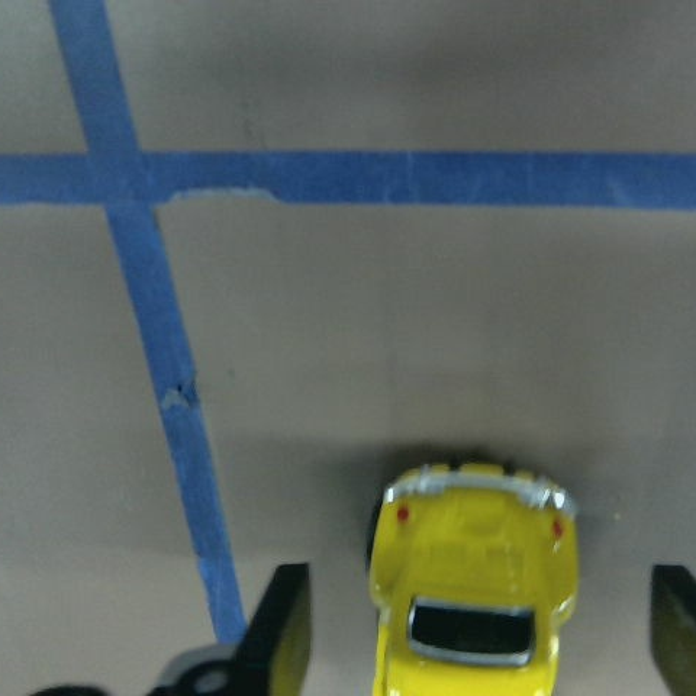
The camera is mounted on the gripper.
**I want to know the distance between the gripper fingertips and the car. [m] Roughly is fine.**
0.02

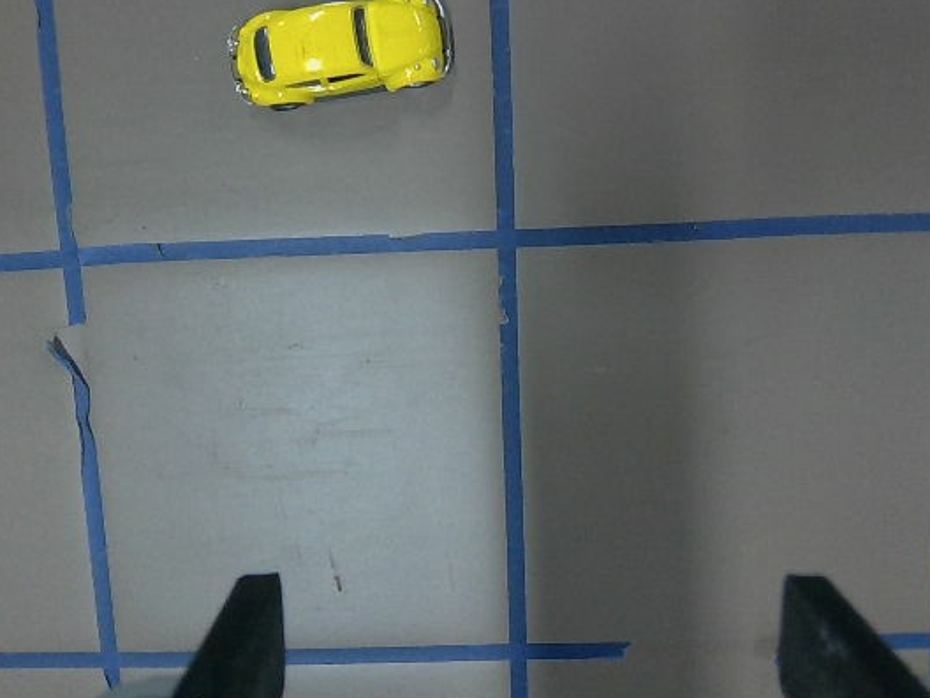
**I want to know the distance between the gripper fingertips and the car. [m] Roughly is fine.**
0.31

